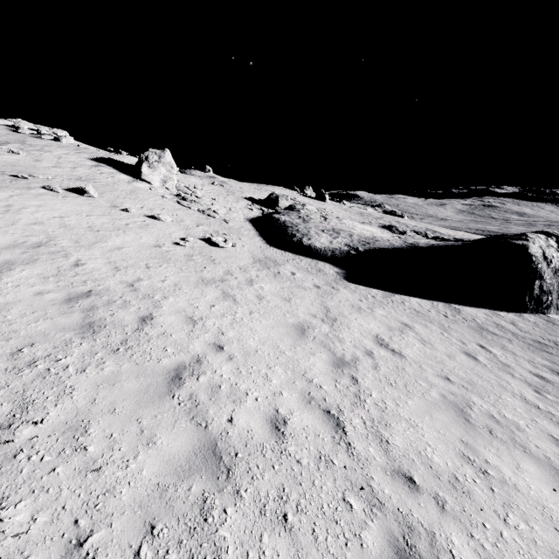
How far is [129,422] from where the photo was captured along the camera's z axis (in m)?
3.95

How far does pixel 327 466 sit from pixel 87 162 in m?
27.7

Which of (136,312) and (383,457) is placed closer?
(383,457)

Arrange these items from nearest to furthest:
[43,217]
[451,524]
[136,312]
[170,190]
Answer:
1. [451,524]
2. [136,312]
3. [43,217]
4. [170,190]

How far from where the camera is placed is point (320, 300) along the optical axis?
11.4 m

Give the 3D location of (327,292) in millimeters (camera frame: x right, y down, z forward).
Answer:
(2190, 583, 12859)

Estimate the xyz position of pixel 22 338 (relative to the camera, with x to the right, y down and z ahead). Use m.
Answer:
(-4.78, 1.10, 5.20)

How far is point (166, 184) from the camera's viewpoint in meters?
24.1

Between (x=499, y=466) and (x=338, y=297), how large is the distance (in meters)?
8.24

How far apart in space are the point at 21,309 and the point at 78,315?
1113 millimetres

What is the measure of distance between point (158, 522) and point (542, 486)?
5691 mm

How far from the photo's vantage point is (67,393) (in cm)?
421

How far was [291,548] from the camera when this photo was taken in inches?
114

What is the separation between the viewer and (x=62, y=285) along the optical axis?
7527mm

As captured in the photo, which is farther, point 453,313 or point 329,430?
point 453,313

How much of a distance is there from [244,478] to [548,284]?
22.8 m

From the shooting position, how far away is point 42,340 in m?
5.26

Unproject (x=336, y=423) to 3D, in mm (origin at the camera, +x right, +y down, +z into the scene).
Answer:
(990, 2486, 4836)

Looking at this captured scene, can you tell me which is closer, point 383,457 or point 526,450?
point 383,457

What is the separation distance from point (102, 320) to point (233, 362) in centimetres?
320

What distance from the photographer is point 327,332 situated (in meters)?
8.50

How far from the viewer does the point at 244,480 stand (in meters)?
3.49

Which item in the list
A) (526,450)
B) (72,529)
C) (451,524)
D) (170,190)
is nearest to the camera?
(72,529)
